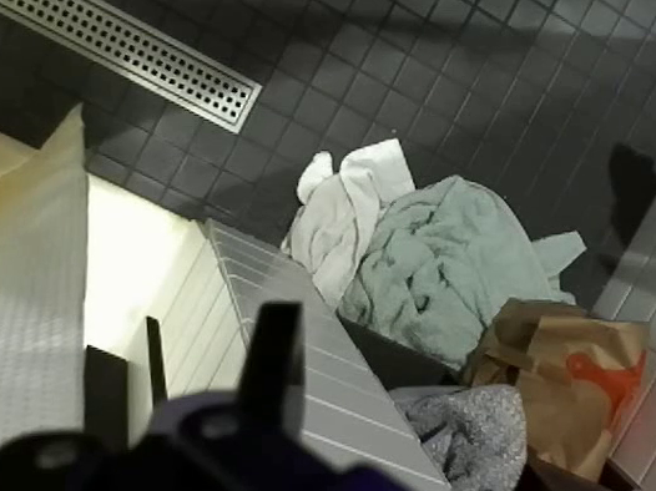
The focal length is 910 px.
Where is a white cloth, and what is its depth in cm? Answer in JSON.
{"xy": [344, 214], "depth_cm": 126.5}
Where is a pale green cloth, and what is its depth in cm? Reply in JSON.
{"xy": [444, 271], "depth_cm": 127.3}
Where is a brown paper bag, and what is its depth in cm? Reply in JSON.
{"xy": [576, 384], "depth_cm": 113.1}
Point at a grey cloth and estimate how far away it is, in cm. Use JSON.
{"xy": [469, 440], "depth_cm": 90.3}
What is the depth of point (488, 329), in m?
1.277
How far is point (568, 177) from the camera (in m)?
1.403
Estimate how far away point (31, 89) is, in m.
1.153
